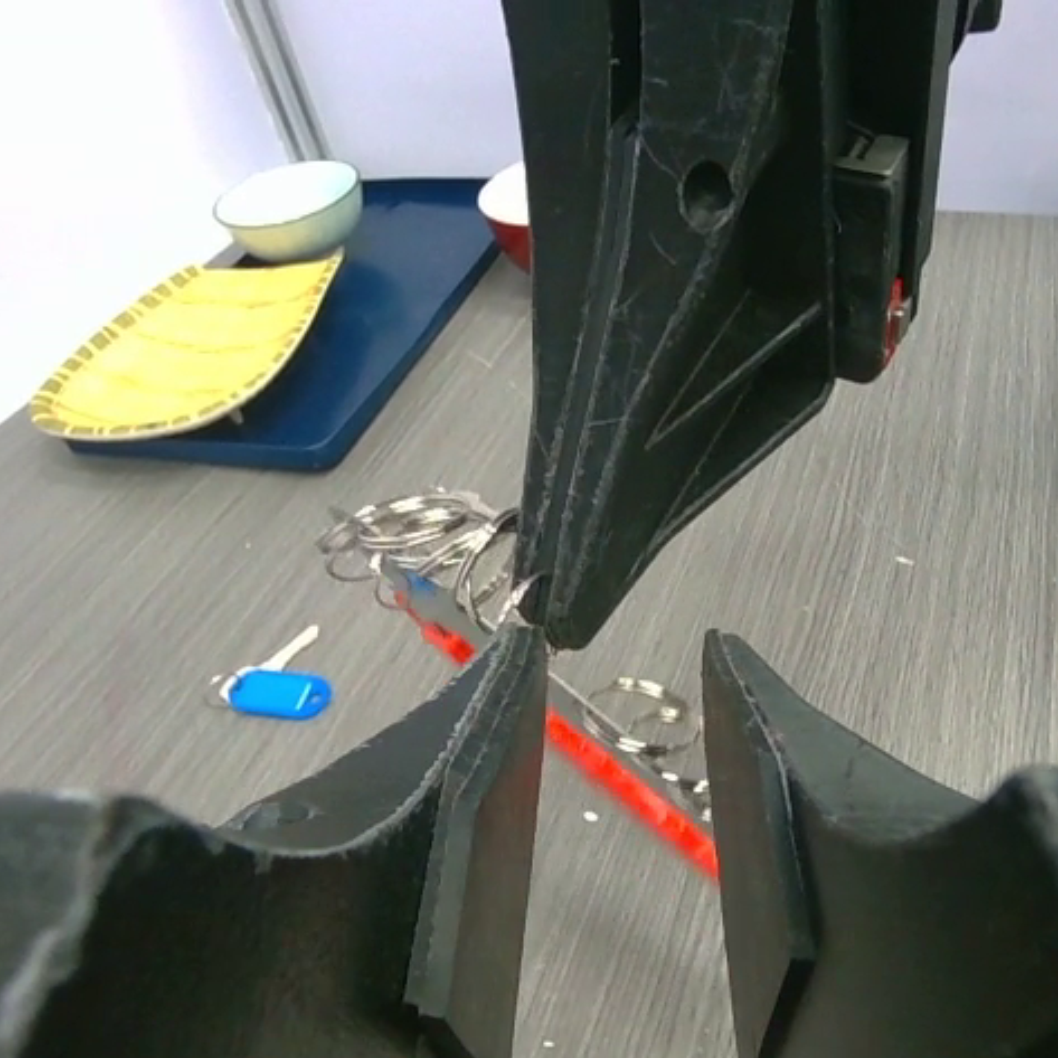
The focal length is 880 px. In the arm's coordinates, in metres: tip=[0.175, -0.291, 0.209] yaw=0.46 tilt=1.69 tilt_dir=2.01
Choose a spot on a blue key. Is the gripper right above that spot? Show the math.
Blue key: pixel (278, 694)
Spot straight below the gripper: (722, 1031)
Gap right in the image ≈ -0.188 m
Gap up in the image ≈ 0.146 m
Image right, in the arm's axes = (cos(yaw), sin(yaw)) = (cos(0.46), sin(0.46)) = (0.896, 0.444)
Image up, in the arm's axes = (-sin(yaw), cos(yaw)) = (-0.444, 0.896)
Move = gap right · image right + gap up · image up = -0.188 · (0.896, 0.444) + 0.146 · (-0.444, 0.896) = (-0.233, 0.047) m
Goal = tip + move = (0.175, -0.291) + (-0.233, 0.047) = (-0.058, -0.244) m
Distance to move = √((-0.233)² + 0.047²) = 0.238 m
Lined up (within 0.02 m)? 0.238 ≥ 0.02, so no
